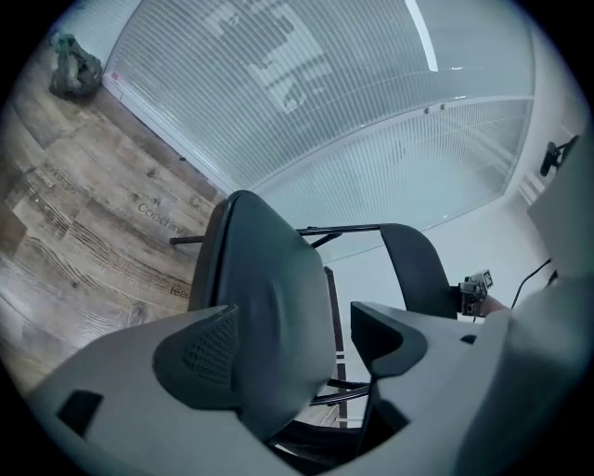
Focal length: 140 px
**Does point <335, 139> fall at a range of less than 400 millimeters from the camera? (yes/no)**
no

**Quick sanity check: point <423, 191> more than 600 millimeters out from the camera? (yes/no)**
yes

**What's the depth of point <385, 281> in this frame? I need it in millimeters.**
1223 millimeters

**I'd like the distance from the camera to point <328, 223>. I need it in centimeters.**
101.8 centimeters

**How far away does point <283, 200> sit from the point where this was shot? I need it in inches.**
32.6 inches

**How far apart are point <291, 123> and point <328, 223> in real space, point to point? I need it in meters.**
0.695 meters

